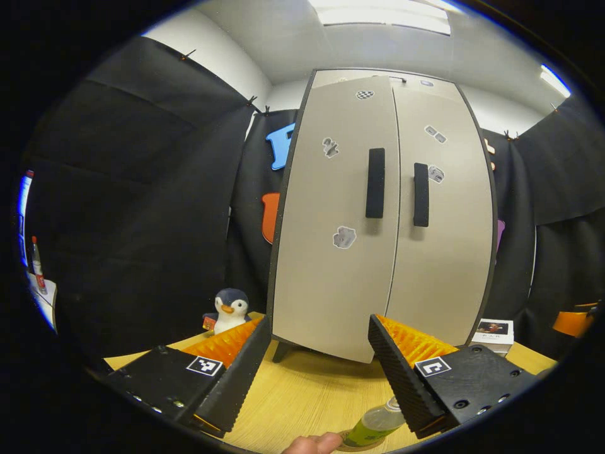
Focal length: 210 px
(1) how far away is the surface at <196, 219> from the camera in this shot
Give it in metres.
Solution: 0.840 m
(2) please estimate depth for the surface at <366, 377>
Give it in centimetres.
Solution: 36.6 cm
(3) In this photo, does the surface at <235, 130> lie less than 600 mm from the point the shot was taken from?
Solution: No
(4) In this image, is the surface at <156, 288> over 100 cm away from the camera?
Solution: No
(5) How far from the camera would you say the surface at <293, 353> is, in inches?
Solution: 19.5 in
